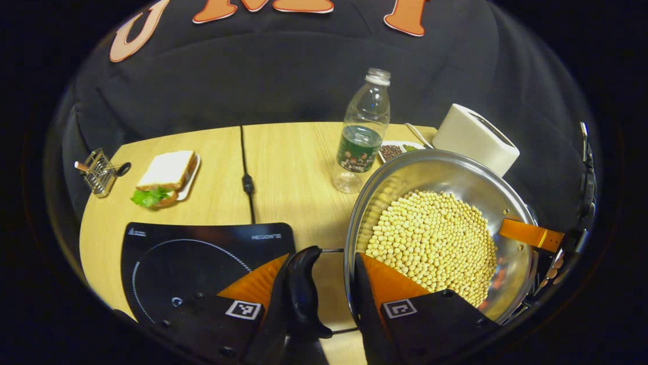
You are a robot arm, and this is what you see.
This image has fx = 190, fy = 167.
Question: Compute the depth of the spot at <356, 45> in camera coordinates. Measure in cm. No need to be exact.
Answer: 35 centimetres.

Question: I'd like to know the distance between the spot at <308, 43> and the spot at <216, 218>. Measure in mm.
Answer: 484 millimetres.

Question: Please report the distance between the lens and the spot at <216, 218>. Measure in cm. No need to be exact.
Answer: 27 centimetres.

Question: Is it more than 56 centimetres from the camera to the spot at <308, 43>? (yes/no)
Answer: No.

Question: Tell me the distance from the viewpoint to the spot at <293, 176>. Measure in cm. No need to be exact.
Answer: 36 centimetres.

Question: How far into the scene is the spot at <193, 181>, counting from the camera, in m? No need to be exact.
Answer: 0.31 metres.

